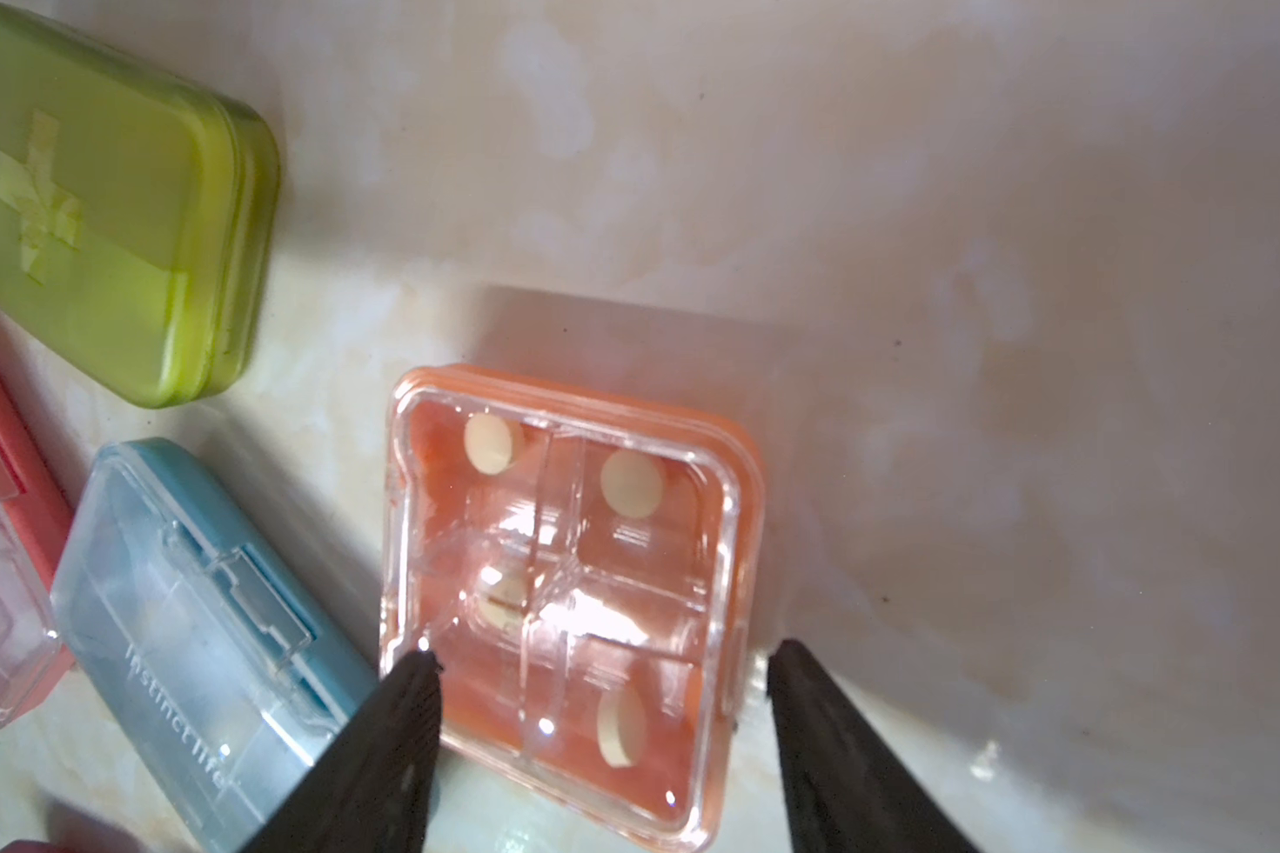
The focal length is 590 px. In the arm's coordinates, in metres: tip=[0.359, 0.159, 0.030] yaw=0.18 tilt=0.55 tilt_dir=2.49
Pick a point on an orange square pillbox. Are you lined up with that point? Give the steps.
Orange square pillbox: at (566, 569)
Spot straight below the gripper: (619, 679)
Offset right in the picture ≈ -0.012 m
Offset up in the picture ≈ 0.014 m
Picture right, in the arm's axes = (cos(yaw), sin(yaw)) = (cos(0.18), sin(0.18)) = (0.984, 0.179)
Picture up, in the arm's axes = (-sin(yaw), cos(yaw)) = (-0.179, 0.984)
Move = offset right · picture right + offset up · picture up = -0.012 · (0.984, 0.179) + 0.014 · (-0.179, 0.984) = (-0.014, 0.012) m
New position = tip + move = (0.359, 0.159) + (-0.014, 0.012) = (0.345, 0.171) m
Length of the move = √((-0.014)² + 0.012²) = 0.018 m
Lined up (within 0.02 m)? 0.018 < 0.02, so yes
